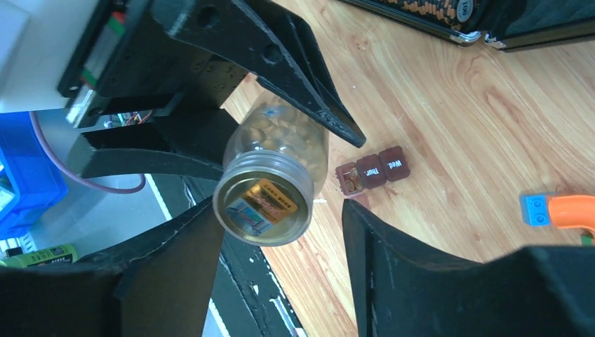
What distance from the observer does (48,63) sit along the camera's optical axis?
100 mm

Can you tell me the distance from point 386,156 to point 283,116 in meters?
0.250

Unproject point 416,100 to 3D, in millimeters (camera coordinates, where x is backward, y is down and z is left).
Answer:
(-373, -83, -151)

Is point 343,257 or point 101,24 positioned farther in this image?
point 343,257

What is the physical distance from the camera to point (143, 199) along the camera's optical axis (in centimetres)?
52.2

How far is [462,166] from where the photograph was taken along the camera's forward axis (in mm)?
356

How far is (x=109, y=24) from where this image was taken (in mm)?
99

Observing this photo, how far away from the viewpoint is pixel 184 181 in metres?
0.490

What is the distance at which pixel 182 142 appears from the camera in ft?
0.500

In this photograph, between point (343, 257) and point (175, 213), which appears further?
point (175, 213)

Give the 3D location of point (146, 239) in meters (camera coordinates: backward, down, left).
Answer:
(-0.091, 0.022, 0.045)

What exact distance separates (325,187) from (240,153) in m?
0.294

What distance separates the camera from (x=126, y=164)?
13.5 centimetres

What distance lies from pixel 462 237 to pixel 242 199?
13.18 inches

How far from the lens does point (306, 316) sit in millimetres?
426

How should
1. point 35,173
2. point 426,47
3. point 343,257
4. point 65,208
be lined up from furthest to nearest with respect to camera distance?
point 65,208 > point 35,173 > point 343,257 > point 426,47

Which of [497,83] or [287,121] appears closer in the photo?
[287,121]

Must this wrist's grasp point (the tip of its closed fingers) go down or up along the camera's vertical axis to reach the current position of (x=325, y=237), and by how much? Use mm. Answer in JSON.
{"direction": "down", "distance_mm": 79}

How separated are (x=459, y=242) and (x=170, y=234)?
36.2 cm

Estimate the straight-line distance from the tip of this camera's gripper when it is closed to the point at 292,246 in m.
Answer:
0.298

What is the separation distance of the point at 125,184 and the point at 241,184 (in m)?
0.507

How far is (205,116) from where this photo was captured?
0.182 m

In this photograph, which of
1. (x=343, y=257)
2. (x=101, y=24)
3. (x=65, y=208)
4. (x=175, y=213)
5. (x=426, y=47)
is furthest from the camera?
(x=65, y=208)

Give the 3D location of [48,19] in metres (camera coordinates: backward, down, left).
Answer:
(-0.089, -0.044, 0.074)

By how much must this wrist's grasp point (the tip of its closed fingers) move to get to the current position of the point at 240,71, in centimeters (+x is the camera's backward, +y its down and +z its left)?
(-3.0, -7.4, 2.6)

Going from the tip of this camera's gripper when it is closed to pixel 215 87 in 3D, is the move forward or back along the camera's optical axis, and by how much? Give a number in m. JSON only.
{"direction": "forward", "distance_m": 0.022}

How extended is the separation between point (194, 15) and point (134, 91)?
0.165 feet
